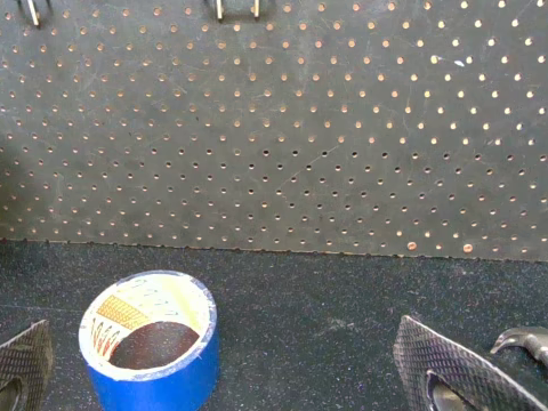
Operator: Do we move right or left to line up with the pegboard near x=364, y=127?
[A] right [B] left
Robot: [A] right
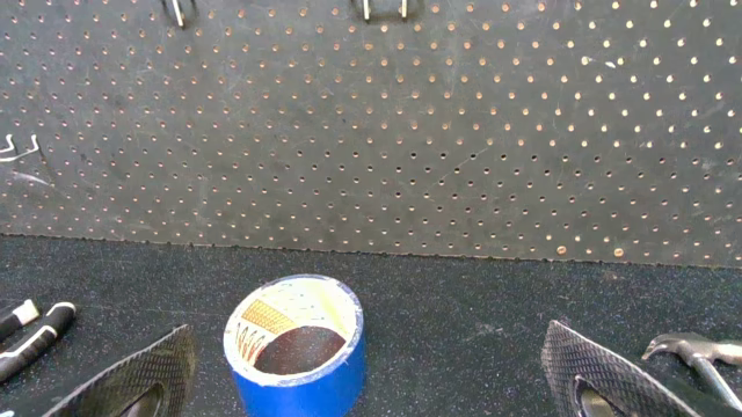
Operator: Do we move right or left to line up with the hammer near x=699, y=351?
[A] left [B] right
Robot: [B] right
